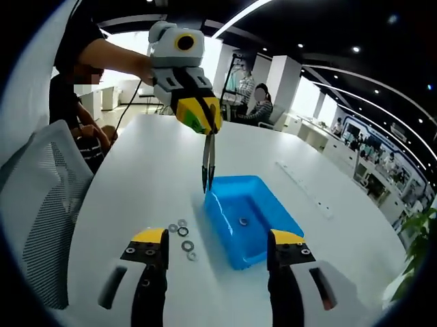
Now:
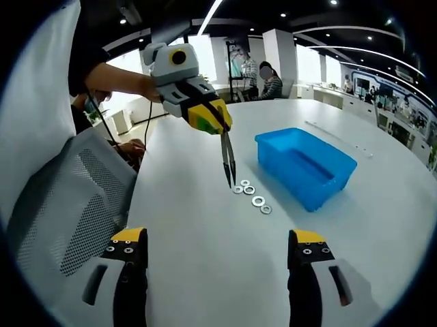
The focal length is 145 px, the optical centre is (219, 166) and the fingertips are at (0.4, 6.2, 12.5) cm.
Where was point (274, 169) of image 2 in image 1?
[214, 218]
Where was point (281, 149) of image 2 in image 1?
[233, 195]
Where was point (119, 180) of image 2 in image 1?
[76, 177]
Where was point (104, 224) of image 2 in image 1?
[61, 222]
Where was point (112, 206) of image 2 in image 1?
[66, 202]
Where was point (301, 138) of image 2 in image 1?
[258, 188]
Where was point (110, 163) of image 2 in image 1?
[71, 160]
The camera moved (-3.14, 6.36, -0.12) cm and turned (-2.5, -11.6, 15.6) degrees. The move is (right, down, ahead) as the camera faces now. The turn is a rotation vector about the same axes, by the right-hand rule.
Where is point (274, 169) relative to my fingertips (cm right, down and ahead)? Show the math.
In image 1: (214, 218)
Lens distortion: small
Corrected for the turn = (214, 218) rotated by (2.5, 11.6, -15.6) degrees = (257, 208)
Disparity in y = 208 − 169 = 39 px
Pixels from centre = 208 − 166 = 42 px
Depth = (focal length × move down − pixels from centre × move ahead) ÷ disparity = (145 × 6.36 − 42 × (-0.12)) ÷ 39 = (922.2 − (-5.04)) ÷ 39 = 927.24 ÷ 39 = 23.8 cm
Right of the camera ≈ 9.5 cm
Down from the camera ≈ 0.6 cm
From the fingertips = (right, down, depth) − fingertips = (9.5, 0.6, 23.8) − (0.4, 6.2, 12.5) = (9.1, -5.6, 11.3) cm
Between the fingers? no
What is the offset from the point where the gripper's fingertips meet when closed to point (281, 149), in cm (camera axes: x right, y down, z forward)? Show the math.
In image 1: (233, 195)
Lens distortion: small
Corrected for the turn = (233, 195) rotated by (2.5, 11.6, -15.6) degrees = (270, 181)
Disparity in y = 181 − 149 = 32 px
Pixels from centre = 181 − 166 = 15 px
Depth = (focal length × move down − pixels from centre × move ahead) ÷ disparity = (145 × 6.36 − 15 × (-0.12)) ÷ 32 = (922.2 − (-1.8)) ÷ 32 = 924 ÷ 32 = 28.9 cm
Right of the camera ≈ 13.4 cm
Down from the camera ≈ -3.6 cm
From the fingertips = (right, down, depth) − fingertips = (13.4, -3.6, 28.9) − (0.4, 6.2, 12.5) = (13.0, -9.8, 16.4) cm
Between the fingers? no
